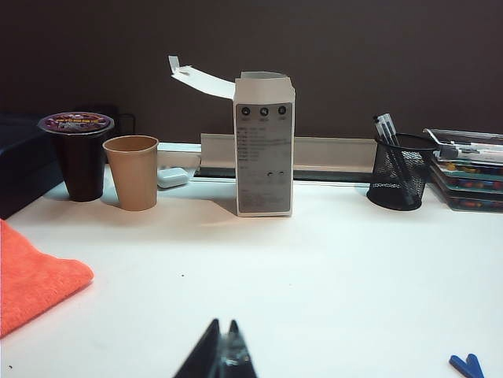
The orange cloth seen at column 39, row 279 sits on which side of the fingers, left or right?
left
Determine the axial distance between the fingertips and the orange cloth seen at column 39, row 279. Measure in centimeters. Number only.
19.4
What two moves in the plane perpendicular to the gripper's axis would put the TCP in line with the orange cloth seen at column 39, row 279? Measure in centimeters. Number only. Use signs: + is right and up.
[-20.3, -16.4]
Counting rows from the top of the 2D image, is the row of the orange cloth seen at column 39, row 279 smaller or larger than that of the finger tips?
smaller
